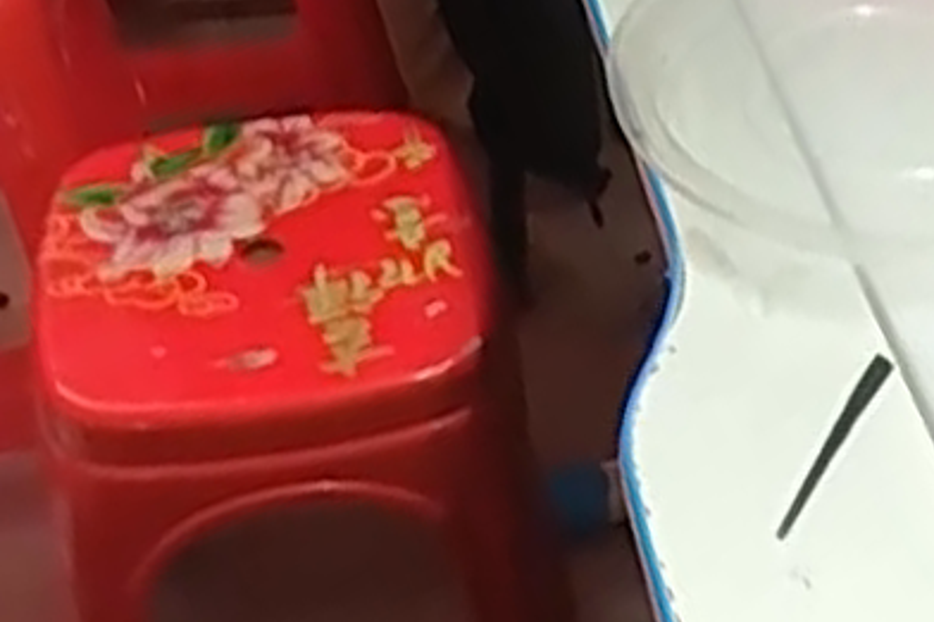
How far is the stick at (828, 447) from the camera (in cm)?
55.2
